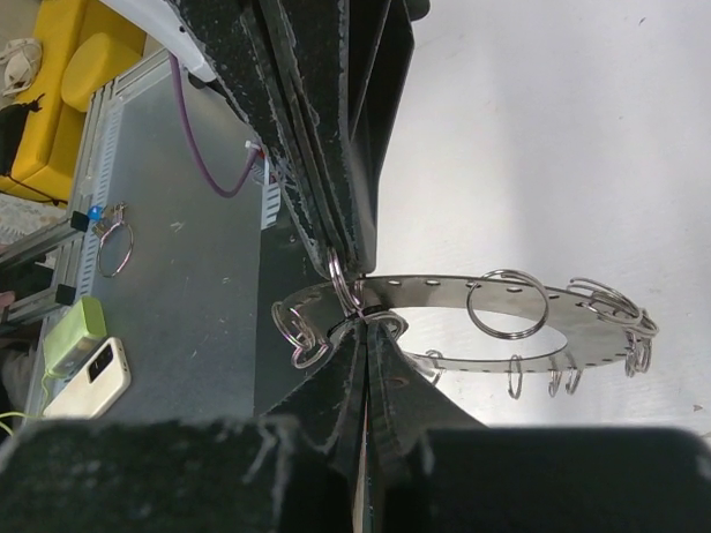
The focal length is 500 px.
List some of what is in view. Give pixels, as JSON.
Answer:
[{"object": "keyring", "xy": [613, 302]}]

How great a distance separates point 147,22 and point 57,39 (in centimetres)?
243.9

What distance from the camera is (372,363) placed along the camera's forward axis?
0.355 ft

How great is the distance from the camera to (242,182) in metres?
0.60

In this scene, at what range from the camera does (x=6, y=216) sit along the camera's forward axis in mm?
2267

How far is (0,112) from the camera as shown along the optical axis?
90.11 inches

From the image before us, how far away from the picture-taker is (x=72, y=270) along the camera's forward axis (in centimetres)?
78.8

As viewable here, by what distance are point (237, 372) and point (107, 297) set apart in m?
0.30

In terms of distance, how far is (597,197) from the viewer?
373 mm

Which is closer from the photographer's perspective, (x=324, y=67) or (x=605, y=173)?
(x=324, y=67)

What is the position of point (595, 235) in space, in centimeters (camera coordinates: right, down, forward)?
(17.9, -2.3, 36.4)

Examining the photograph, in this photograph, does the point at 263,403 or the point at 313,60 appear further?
the point at 263,403

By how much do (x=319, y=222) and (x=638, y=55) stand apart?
38.3cm

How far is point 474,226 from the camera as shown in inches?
16.65

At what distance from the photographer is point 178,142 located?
737 mm

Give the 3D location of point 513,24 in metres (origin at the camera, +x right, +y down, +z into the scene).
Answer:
(0.150, -0.230, 0.471)

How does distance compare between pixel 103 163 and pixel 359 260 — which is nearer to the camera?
pixel 359 260

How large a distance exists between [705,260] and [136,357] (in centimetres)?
60.2
